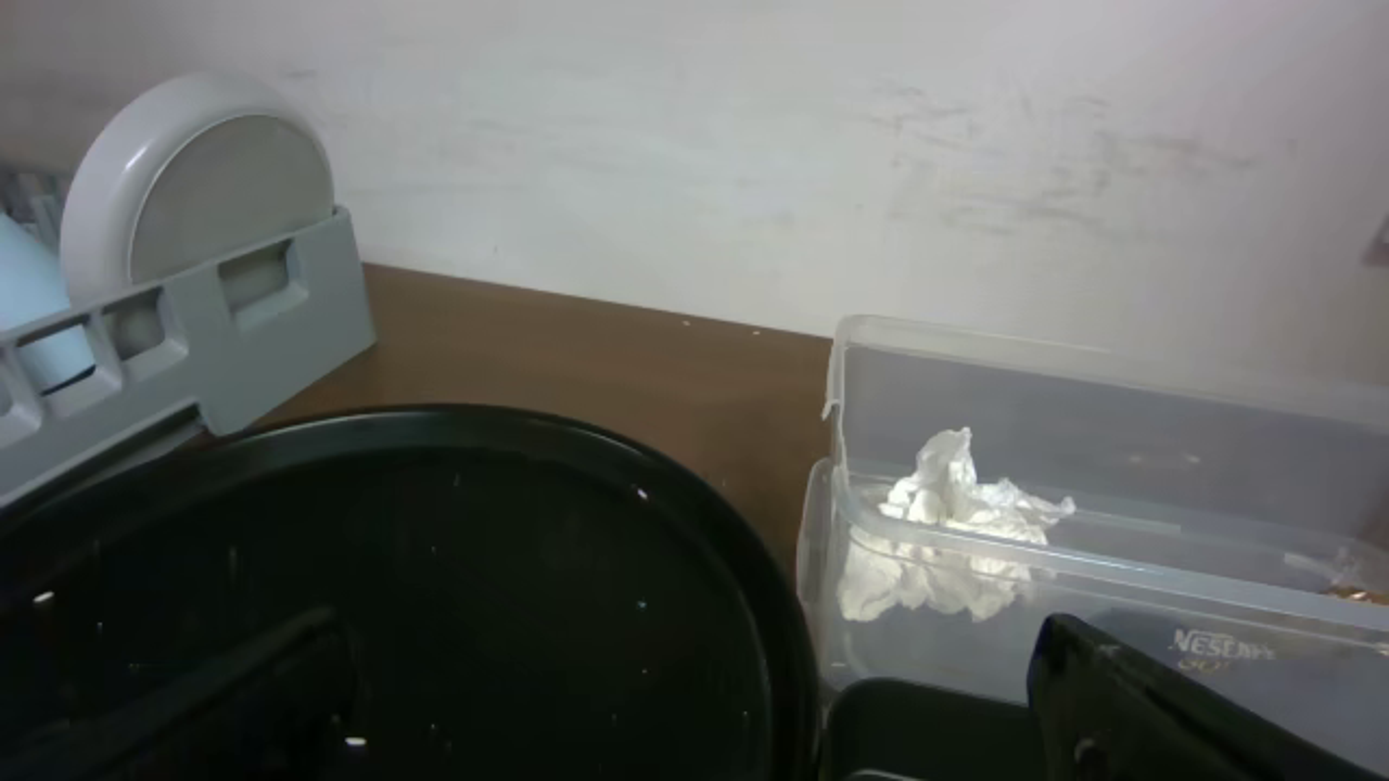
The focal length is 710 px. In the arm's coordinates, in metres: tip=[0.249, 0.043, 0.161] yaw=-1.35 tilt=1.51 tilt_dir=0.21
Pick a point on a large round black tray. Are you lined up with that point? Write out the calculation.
Large round black tray: at (435, 567)
Going straight down, the gripper lands: below the image
Error right in the image ≈ -0.111 m
Error up in the image ≈ 0.189 m
Image right, in the arm's axes = (cos(yaw), sin(yaw)) = (cos(-1.35), sin(-1.35)) = (0.219, -0.976)
Image up, in the arm's axes = (-sin(yaw), cos(yaw)) = (0.976, 0.219)
Move = error right × image right + error up × image up = -0.111 × (0.219, -0.976) + 0.189 × (0.976, 0.219) = (0.160, 0.150) m
Target = tip + move = (0.249, 0.043) + (0.160, 0.150) = (0.409, 0.193) m
Distance to move = √(0.160² + 0.150²) = 0.219 m
Lined up (within 0.02 m)? 0.219 ≥ 0.02, so no
